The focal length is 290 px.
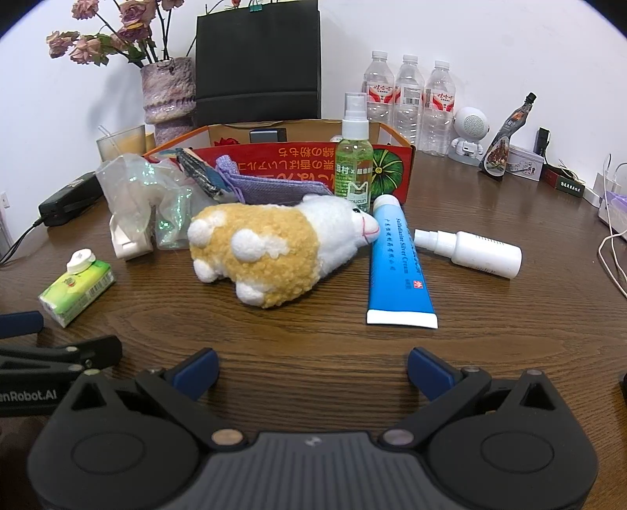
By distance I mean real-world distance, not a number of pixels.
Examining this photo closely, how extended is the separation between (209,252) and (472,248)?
197 mm

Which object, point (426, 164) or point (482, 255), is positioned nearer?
point (482, 255)

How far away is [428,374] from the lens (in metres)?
0.108

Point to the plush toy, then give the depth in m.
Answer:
[274,251], 0.154 m

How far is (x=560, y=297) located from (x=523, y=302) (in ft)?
0.175

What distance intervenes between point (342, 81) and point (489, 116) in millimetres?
349

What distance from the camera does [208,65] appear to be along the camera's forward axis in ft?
1.400

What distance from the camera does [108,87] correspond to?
1.741 feet

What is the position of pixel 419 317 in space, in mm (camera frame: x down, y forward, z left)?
(22, 170, -63)

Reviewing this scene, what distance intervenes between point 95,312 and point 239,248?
13.7 centimetres

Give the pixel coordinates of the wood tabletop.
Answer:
(313,337)

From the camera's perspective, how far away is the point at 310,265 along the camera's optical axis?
0.558 feet

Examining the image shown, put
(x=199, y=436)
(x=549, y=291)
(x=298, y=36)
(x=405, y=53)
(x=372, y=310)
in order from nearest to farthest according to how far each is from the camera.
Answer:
(x=199, y=436) → (x=372, y=310) → (x=549, y=291) → (x=298, y=36) → (x=405, y=53)

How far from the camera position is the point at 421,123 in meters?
0.535

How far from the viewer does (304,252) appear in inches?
6.46

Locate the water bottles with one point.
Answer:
[407,102]

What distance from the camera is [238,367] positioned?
15.0cm

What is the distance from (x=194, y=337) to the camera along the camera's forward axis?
6.50 inches

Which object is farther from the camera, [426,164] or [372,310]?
[426,164]

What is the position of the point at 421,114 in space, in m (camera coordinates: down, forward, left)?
(-0.353, 0.518, -0.223)
